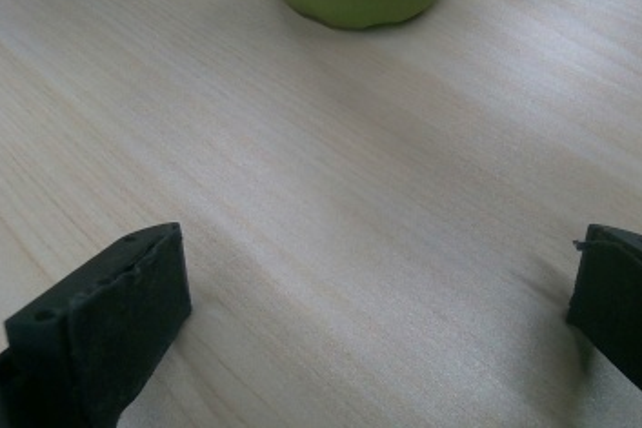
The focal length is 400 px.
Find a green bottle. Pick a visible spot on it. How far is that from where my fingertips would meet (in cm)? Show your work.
Where the fingertips would meet: at (372, 232), depth ~ 11.2 cm
Green bottle: at (348, 10), depth ~ 13.0 cm
Forward = object depth - fingertip depth = 13.0 - 11.2 = 1.8 cm
Right of the fingertips ~ -0.7 cm
Down from the fingertips ~ -7.2 cm
Total distance = sqrt(forward**2 + right**2 + down**2) = sqrt(1.8**2 + (-0.7)**2 + (-7.2)**2) = 7.5 cm
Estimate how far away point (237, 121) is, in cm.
12.3
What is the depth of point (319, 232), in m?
0.106
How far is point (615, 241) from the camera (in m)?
0.072
